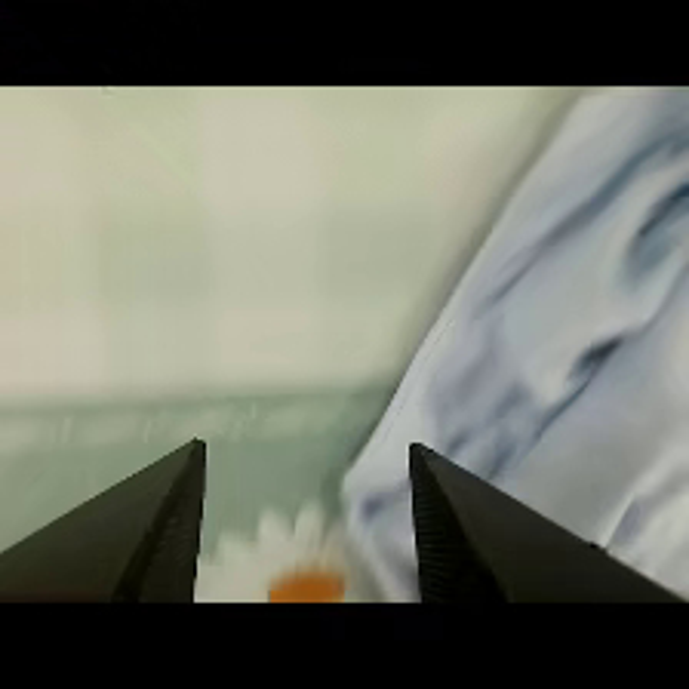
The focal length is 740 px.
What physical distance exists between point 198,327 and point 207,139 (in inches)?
2.70

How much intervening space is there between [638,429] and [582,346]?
6.5 cm

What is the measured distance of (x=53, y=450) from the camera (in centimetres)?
28.4

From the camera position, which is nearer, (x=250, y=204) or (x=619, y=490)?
(x=250, y=204)

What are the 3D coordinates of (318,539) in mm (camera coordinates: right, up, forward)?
(-1, -85, 343)

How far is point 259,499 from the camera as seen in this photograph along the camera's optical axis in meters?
0.322

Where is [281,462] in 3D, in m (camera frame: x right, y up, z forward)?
(-0.017, -0.045, 0.315)

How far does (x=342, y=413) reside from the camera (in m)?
0.309

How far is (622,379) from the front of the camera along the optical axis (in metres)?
0.334

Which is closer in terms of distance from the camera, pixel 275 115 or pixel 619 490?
pixel 275 115

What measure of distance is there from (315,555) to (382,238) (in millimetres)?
159

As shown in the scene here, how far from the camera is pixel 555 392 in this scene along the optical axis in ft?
1.080

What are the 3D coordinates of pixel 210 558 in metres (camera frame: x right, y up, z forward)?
(-0.050, -0.091, 0.332)

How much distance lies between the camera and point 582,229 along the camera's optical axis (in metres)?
0.290

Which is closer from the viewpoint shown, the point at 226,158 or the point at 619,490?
the point at 226,158

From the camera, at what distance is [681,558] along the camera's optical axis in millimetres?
418

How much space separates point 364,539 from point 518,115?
0.657ft

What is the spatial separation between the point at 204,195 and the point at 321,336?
7.2cm

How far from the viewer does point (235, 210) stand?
9.95 inches

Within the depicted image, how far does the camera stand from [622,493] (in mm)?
376

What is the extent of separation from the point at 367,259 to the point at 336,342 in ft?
0.118
